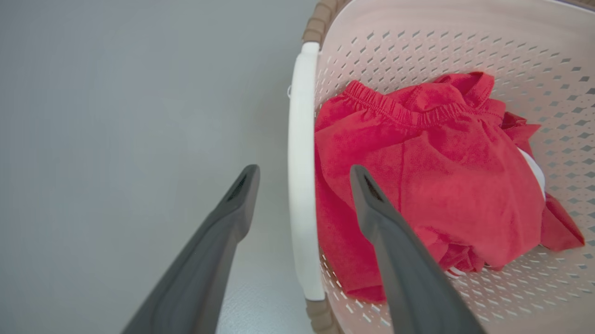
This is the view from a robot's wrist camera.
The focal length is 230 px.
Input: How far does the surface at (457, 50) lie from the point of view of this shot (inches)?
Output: 6.6 in.
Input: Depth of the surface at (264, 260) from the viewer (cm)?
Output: 21.2 cm.
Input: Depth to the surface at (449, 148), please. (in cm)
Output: 14.3 cm.
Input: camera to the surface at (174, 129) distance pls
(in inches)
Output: 9.3 in.
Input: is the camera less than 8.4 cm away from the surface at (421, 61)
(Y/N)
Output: N.
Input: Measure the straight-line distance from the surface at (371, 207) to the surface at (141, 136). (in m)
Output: 0.240 m.
